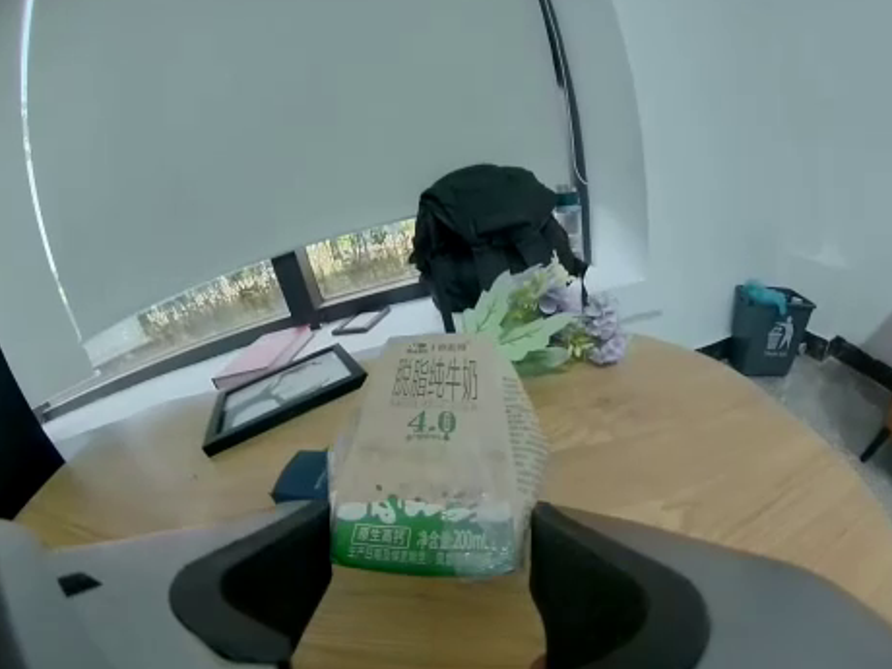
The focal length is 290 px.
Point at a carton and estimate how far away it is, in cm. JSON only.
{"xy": [437, 450], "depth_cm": 9.4}
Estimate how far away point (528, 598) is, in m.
0.12
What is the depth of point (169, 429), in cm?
33.8
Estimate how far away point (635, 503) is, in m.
0.14
